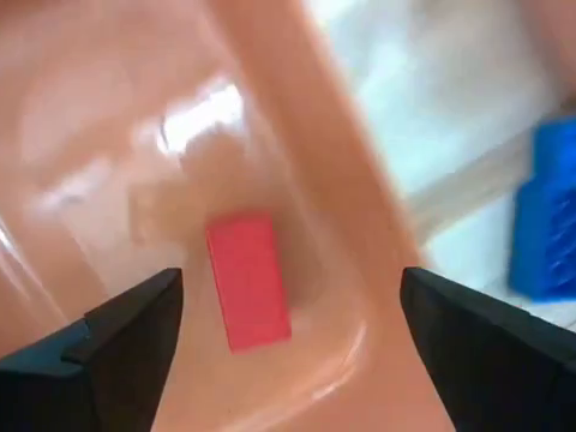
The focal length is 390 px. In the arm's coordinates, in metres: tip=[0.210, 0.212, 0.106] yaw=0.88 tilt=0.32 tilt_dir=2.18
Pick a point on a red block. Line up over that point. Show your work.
Red block: at (247, 282)
Going straight down, the gripper lands at: (266, 255)
Gap right in the picture ~ -0.009 m
Gap up in the picture ~ -0.013 m
Picture right, in the arm's axes = (cos(yaw), sin(yaw)) = (cos(0.88), sin(0.88)) = (0.637, 0.771)
Picture up, in the arm's axes = (-sin(yaw), cos(yaw)) = (-0.771, 0.637)
Move = gap right * picture right + gap up * picture up = -0.009 * (0.637, 0.771) + (-0.013) * (-0.771, 0.637) = (0.004, -0.015) m
New position = tip + move = (0.210, 0.212) + (0.004, -0.015) = (0.214, 0.197) m
Distance to move = sqrt(0.004**2 + (-0.015)**2) = 0.016 m
Lined up before moving (within 0.02 m)? 0.016 < 0.02, so yes
